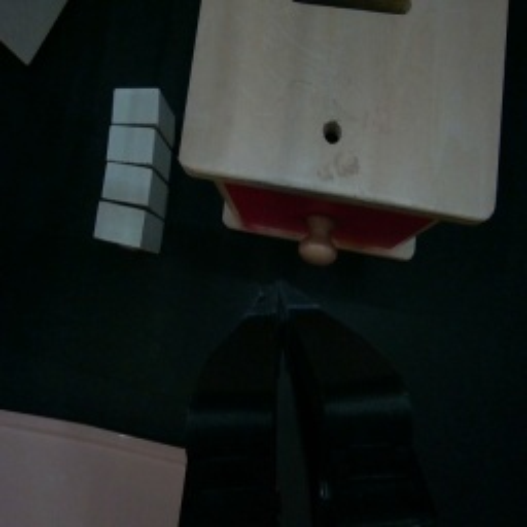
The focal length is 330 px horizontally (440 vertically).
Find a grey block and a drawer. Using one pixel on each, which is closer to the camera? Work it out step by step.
Grey block: at (136, 171), depth ≈ 24.4 cm
Drawer: at (340, 93), depth ≈ 15.6 cm
Compare the depths: 15.6 < 24.4
Closer to the camera: drawer
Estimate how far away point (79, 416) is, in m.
0.26
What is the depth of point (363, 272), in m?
0.25
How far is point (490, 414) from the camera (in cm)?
23.6
